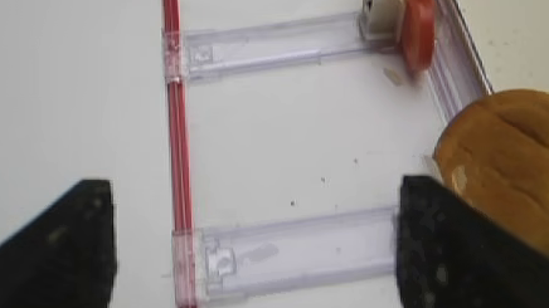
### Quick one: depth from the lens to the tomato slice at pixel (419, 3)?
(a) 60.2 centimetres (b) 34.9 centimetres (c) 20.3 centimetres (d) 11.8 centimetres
(b) 34.9 centimetres

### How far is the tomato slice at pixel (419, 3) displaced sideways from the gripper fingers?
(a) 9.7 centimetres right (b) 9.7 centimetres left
(a) 9.7 centimetres right

